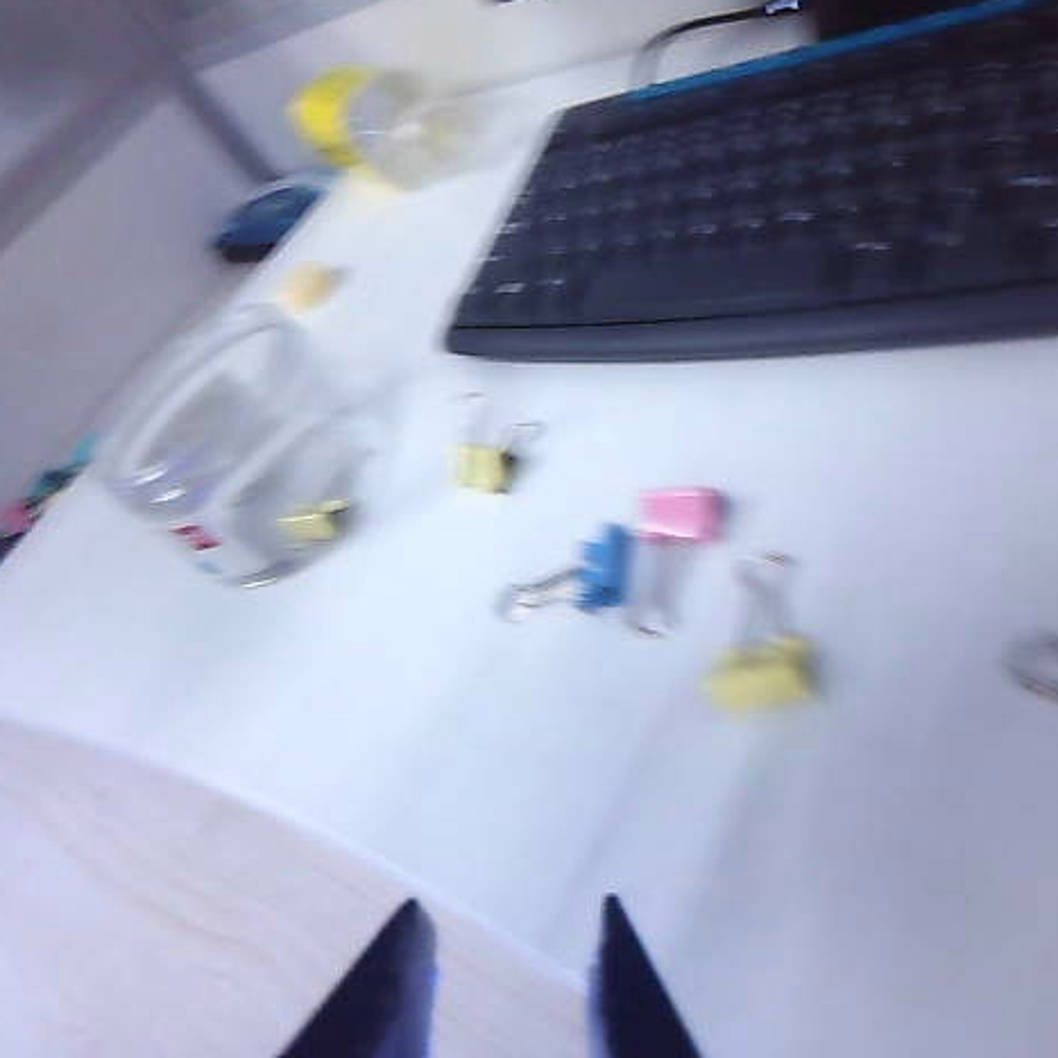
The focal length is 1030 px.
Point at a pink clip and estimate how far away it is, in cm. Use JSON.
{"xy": [676, 513], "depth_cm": 31.2}
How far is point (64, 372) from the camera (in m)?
0.794
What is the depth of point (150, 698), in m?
0.408
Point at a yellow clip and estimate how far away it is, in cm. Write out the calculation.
Location: (318, 524)
Opposite edges: (277, 522), (343, 522)
Span in pixels = 343 − 277 = 66 px
Real span ≈ 2.5 cm
Distance = focal length × real span ÷ span in pixels = 1030 × 2.5 ÷ 66 = 39.0 cm
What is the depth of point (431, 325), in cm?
49.8
